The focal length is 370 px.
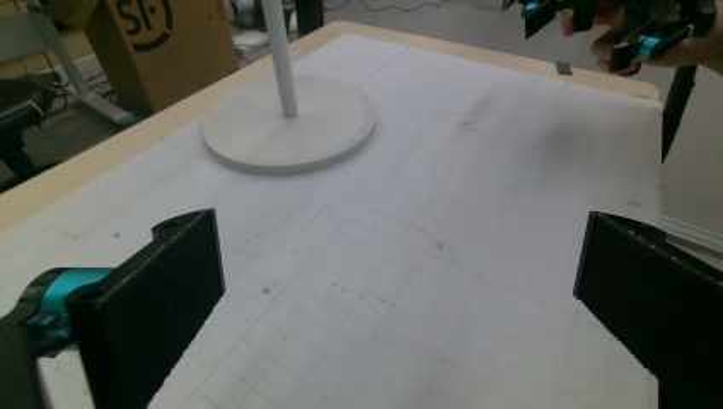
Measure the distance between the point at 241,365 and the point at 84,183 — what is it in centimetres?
27.6

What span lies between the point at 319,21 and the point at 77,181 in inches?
46.82

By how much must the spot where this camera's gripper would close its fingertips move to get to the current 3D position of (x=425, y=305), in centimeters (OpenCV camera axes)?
(3.7, 6.7, 15.9)

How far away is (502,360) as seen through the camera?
24.3 centimetres

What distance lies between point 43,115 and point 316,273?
1.05m

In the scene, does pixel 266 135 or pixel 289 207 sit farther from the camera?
pixel 266 135

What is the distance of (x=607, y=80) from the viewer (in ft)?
1.86

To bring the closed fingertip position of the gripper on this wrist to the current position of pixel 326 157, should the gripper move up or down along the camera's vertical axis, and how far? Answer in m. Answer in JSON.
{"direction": "up", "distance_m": 0.056}

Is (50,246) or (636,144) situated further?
(636,144)

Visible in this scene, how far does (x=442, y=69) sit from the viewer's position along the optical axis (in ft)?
1.85

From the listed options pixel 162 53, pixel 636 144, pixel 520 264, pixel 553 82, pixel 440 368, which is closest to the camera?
pixel 440 368

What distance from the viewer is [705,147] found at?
1424 millimetres

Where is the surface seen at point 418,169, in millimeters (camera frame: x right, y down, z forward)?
(60, -37, 391)

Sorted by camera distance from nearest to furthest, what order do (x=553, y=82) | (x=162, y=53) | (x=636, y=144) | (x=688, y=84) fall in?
1. (x=636, y=144)
2. (x=688, y=84)
3. (x=553, y=82)
4. (x=162, y=53)

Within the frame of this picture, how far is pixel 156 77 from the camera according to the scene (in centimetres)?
153.9

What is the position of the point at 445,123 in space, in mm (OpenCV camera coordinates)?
(103, -100, 456)

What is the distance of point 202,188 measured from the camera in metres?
0.37

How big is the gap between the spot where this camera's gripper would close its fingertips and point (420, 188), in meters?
0.26

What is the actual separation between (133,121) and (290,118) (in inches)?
57.34

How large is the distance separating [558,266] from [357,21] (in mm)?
2588

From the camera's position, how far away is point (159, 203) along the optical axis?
352mm

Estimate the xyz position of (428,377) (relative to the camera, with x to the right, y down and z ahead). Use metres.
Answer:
(0.043, 0.110, 0.235)

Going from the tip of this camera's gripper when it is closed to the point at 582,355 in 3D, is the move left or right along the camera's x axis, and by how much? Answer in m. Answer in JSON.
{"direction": "right", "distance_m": 0.138}

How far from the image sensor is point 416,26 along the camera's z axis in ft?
8.01

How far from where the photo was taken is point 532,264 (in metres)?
0.30

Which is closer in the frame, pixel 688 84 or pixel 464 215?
pixel 464 215

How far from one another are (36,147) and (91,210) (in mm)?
1595
